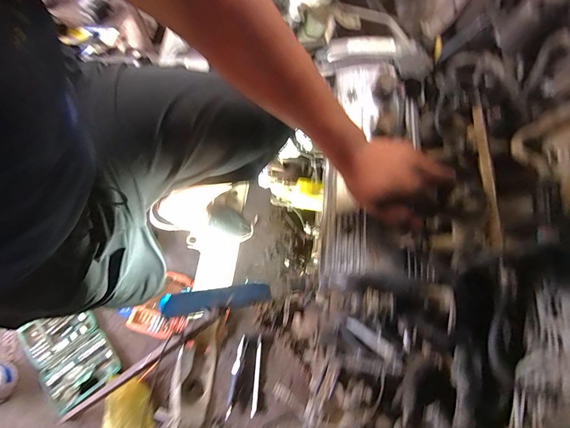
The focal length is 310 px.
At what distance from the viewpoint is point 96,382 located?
119.9cm

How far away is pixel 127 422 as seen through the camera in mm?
1135

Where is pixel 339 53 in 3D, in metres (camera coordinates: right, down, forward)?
(0.104, -0.306, 0.594)

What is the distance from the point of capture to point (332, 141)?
0.396 m

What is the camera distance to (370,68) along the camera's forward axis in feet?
1.910

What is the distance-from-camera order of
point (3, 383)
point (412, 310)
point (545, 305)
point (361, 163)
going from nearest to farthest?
point (361, 163) < point (412, 310) < point (545, 305) < point (3, 383)

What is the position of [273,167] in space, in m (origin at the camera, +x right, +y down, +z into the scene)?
(-0.034, -0.134, 0.904)

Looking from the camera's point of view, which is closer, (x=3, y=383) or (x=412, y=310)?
(x=412, y=310)

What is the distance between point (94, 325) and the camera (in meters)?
1.297

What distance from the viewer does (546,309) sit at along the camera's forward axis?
572 mm

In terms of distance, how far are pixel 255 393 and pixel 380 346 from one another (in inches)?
36.09

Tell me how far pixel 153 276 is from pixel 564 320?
0.943m

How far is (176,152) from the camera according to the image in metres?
0.493

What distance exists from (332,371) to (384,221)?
1.101 feet

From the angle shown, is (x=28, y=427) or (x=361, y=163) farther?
(x=28, y=427)

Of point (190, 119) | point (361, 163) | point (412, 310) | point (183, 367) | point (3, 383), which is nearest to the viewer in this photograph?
point (361, 163)

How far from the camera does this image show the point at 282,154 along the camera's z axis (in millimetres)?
820

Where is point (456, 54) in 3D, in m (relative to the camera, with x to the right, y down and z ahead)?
(0.379, -0.350, 0.687)

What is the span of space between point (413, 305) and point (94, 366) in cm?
128.8

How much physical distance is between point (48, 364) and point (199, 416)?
852mm

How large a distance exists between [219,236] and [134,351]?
701 millimetres

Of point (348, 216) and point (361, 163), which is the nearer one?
point (361, 163)

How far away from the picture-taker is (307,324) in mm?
678
